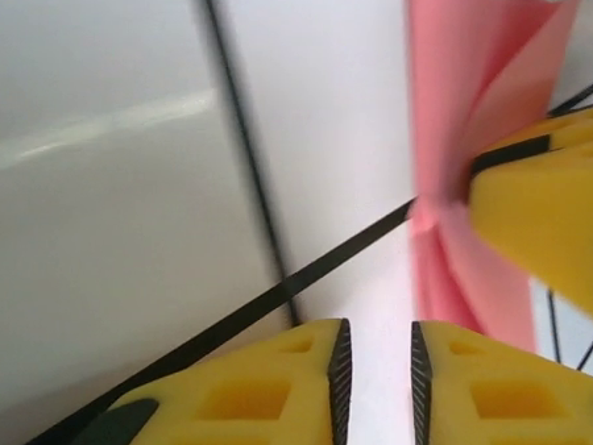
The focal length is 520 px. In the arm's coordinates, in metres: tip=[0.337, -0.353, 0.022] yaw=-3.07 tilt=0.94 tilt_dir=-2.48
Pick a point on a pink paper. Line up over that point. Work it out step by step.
Pink paper: at (488, 53)
Going straight down, the gripper lands at: (330, 328)
Gap right in the picture ≈ 0.057 m
Gap up in the picture ≈ 0.063 m
Picture right, in the arm's axes = (cos(yaw), sin(yaw)) = (cos(-3.07), sin(-3.07)) = (-0.997, -0.072)
Picture up, in the arm's axes = (-sin(yaw), cos(yaw)) = (0.072, -0.997)
Move = gap right · picture right + gap up · picture up = 0.057 · (-0.997, -0.072) + 0.063 · (0.072, -0.997) = (-0.052, -0.067) m
Target = tip + move = (0.337, -0.353) + (-0.052, -0.067) = (0.285, -0.420) m
Length of the move = √((-0.052)² + (-0.067)²) = 0.085 m
Lined up to begin with (within 0.02 m)? 0.085 ≥ 0.02, so no
